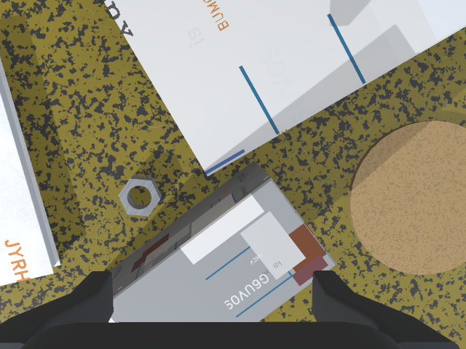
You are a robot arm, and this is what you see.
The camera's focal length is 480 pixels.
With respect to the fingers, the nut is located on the left.
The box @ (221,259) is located 1.2 inches from the end effector's fingertips.
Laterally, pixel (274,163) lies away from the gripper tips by 1.3 inches to the right.
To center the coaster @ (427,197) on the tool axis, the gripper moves 4.6 inches to the right and 0.7 inches up.
